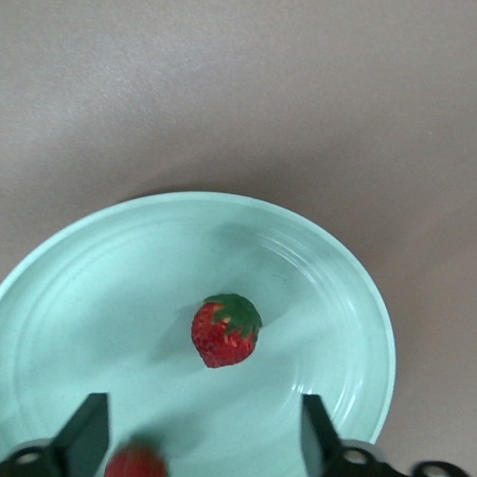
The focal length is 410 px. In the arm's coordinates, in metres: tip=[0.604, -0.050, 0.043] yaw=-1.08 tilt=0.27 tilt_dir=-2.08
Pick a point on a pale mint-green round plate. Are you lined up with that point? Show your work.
Pale mint-green round plate: pixel (90, 316)
Where the gripper would land: (197, 349)
Gap right in the image ≈ -0.050 m
Gap up in the image ≈ 0.023 m
Image right, in the arm's axes = (cos(yaw), sin(yaw)) = (cos(-1.08), sin(-1.08)) = (0.471, -0.882)
Image up, in the arm's axes = (-sin(yaw), cos(yaw)) = (0.882, 0.471)
Move = gap right × image right + gap up × image up = -0.050 × (0.471, -0.882) + 0.023 × (0.882, 0.471) = (-0.003, 0.055) m
Goal = tip + move = (0.604, -0.050) + (-0.003, 0.055) = (0.601, 0.005) m
Distance to move = √((-0.003)² + 0.055²) = 0.055 m
Lined up (within 0.02 m)? 0.055 ≥ 0.02, so no
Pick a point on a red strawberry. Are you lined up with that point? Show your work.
Red strawberry: pixel (226, 323)
Where the gripper would land: (197, 349)
Gap right in the image ≈ 0.012 m
Gap up in the image ≈ 0.025 m
Image right, in the arm's axes = (cos(yaw), sin(yaw)) = (cos(-1.08), sin(-1.08)) = (0.471, -0.882)
Image up, in the arm's axes = (-sin(yaw), cos(yaw)) = (0.882, 0.471)
Move = gap right × image right + gap up × image up = 0.012 × (0.471, -0.882) + 0.025 × (0.882, 0.471) = (0.028, 0.001) m
Goal = tip + move = (0.604, -0.050) + (0.028, 0.001) = (0.632, -0.049) m
Distance to move = √(0.028² + 0.001²) = 0.028 m
Lined up (within 0.02 m)? 0.028 ≥ 0.02, so no
